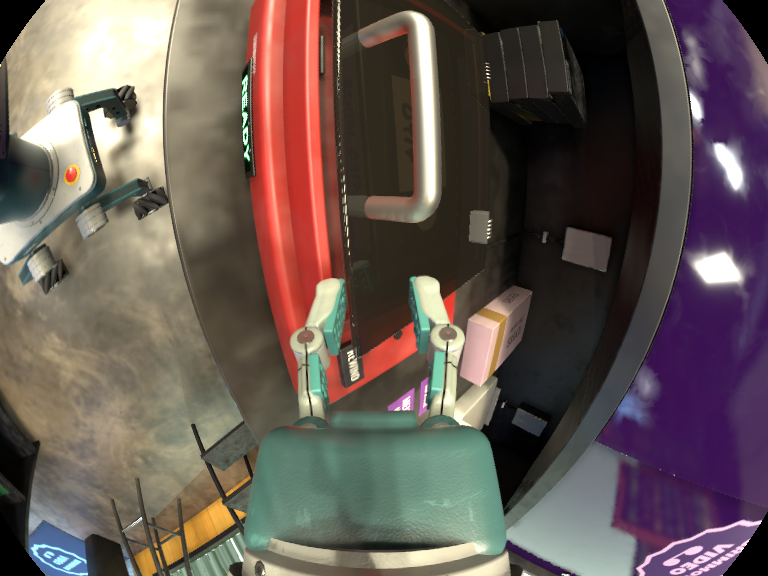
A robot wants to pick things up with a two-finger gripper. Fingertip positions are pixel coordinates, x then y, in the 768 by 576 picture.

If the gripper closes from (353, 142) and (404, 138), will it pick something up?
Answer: Yes

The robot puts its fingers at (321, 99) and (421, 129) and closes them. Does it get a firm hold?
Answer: Yes

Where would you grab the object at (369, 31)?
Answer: [[352, 110], [404, 120]]

